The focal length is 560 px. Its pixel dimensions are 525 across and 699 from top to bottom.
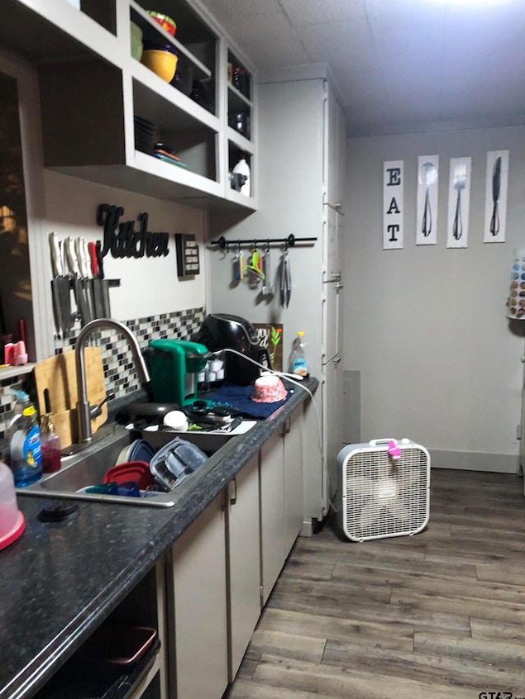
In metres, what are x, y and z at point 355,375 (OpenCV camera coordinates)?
(0.64, 0.18, 3.88)

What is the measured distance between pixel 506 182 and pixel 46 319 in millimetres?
2947

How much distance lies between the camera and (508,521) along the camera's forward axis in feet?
9.89

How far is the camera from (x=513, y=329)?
361cm

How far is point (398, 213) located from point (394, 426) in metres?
1.43

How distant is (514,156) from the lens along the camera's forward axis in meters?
3.45

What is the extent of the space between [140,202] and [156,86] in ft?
1.94

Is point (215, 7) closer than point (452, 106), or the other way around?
point (215, 7)

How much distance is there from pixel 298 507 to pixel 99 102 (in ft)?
6.40

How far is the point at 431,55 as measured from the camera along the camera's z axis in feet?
7.97

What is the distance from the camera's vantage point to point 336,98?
2.90m

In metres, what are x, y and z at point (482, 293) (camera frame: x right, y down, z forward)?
(1.42, -0.36, 3.63)

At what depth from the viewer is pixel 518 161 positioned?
3.45 meters

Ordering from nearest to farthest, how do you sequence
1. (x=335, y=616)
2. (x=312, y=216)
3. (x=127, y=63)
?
(x=127, y=63) → (x=335, y=616) → (x=312, y=216)

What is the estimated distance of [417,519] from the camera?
9.38ft

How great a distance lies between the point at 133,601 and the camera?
126 centimetres

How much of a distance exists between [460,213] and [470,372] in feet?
3.38

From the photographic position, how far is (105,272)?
2.02m

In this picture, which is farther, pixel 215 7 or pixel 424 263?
pixel 424 263

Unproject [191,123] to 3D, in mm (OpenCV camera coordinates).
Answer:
(-270, -860, 2136)

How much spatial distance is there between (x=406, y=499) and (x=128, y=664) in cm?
196

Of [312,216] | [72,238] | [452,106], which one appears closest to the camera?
[72,238]
